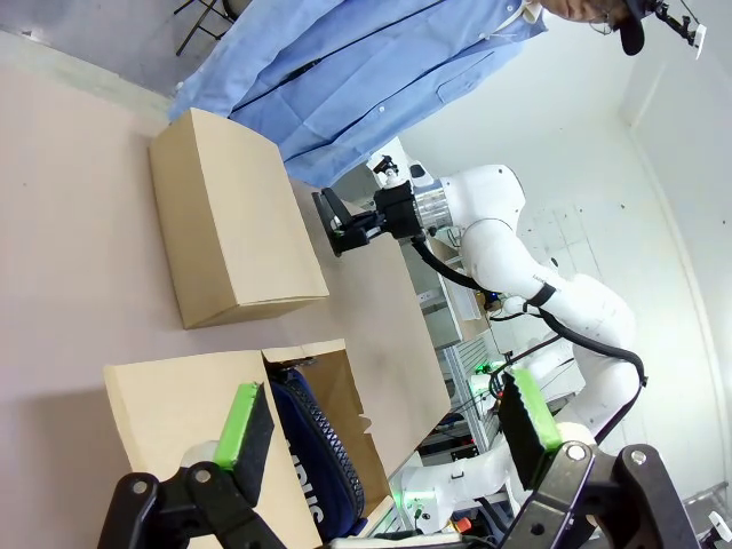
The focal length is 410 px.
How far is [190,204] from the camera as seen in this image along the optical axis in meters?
0.419

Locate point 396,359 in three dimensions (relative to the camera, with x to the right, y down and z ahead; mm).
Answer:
(69, 180, 931)

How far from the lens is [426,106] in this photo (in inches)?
29.75

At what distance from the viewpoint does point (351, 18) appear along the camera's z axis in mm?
565

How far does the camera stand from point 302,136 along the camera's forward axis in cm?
75.5

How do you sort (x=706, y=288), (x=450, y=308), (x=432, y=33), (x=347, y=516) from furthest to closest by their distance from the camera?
(x=706, y=288), (x=450, y=308), (x=432, y=33), (x=347, y=516)

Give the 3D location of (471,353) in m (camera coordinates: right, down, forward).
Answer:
(0.613, 0.425, 2.329)

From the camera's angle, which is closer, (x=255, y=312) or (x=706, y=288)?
(x=255, y=312)

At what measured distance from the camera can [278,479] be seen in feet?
1.129

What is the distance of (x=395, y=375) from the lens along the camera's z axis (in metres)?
0.893

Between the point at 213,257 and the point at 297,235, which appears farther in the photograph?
the point at 297,235

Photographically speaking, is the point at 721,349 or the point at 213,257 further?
the point at 721,349

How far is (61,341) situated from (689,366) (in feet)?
12.370

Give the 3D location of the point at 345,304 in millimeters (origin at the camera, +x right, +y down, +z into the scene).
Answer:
(-39, 47, 806)

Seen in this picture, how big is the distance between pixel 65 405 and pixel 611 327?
2.521ft

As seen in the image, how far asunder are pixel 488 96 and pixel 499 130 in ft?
1.529

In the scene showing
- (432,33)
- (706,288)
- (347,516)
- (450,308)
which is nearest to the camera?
(347,516)

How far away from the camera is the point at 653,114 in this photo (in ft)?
8.723

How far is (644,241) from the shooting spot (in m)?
2.899

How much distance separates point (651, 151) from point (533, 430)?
3864 mm

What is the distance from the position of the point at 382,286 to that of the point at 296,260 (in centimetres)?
51.7

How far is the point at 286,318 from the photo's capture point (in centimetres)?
61.6

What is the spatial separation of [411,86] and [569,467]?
2.403ft
